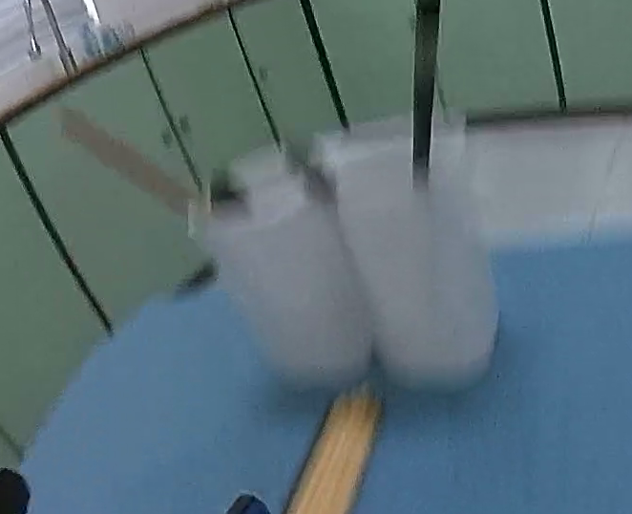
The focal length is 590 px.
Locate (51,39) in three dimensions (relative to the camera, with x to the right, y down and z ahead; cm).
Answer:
(-101.0, -80.2, 188.9)

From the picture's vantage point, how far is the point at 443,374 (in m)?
0.308

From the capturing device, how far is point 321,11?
2228mm

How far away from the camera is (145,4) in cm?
225.0

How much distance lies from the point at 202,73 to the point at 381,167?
5.620 ft

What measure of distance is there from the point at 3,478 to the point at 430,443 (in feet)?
0.640

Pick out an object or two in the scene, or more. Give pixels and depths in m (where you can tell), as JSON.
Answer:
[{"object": "holders", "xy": [374, 259], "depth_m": 0.285}, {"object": "dark utensil", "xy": [426, 77]}]

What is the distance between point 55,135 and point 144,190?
33.2 centimetres

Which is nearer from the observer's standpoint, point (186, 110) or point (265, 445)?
point (265, 445)

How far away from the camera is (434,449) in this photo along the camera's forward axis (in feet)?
0.867

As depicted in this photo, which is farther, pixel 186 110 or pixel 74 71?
pixel 186 110

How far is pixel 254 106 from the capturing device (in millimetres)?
2026

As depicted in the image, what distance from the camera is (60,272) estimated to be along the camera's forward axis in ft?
4.786

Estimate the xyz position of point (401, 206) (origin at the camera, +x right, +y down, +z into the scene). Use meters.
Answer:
(0.038, -0.023, 0.265)

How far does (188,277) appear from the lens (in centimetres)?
178.2

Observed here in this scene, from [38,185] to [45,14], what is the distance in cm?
85.2

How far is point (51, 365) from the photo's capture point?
4.678ft

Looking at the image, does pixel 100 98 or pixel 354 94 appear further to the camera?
pixel 354 94
